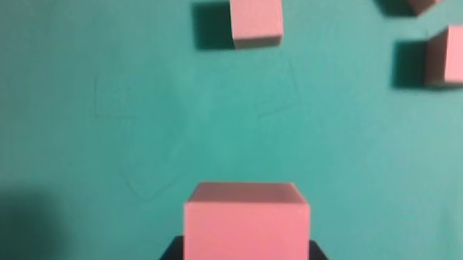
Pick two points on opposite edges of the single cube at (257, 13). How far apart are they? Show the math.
Physical size ≈ 3.0 cm
Opposite edges: (230, 16), (282, 12)
Size in the image = √((282 − 230)² + (16 − 12)²) = 52 px
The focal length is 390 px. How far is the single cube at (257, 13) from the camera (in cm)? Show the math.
Depth = focal length × physical size ÷ size in the image = 390 × 3.0 ÷ 52 = 22.5 cm
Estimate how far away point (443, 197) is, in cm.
26.3
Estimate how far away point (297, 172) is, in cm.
26.3
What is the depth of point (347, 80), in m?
0.26
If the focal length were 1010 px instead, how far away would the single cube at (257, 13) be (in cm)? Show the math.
Depth = focal length × physical size ÷ size in the image = 1010 × 3.0 ÷ 52 = 58.3 cm
